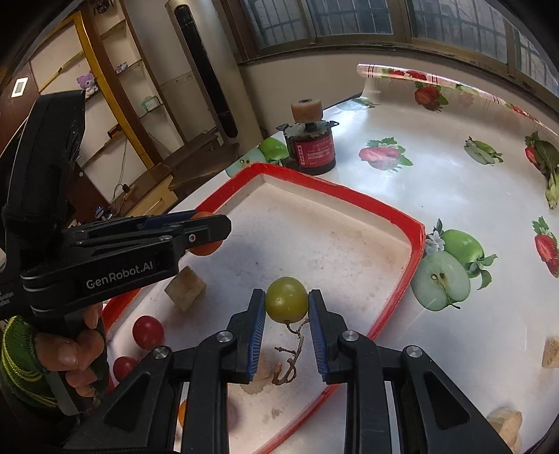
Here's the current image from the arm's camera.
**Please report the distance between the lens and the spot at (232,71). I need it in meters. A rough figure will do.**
about 1.31 m

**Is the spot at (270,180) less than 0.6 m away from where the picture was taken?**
yes

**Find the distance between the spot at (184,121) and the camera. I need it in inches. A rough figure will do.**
about 63 in

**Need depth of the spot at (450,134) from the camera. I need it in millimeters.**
about 257 mm

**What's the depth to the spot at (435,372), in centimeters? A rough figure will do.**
about 5 cm

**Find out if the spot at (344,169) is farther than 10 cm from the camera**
yes

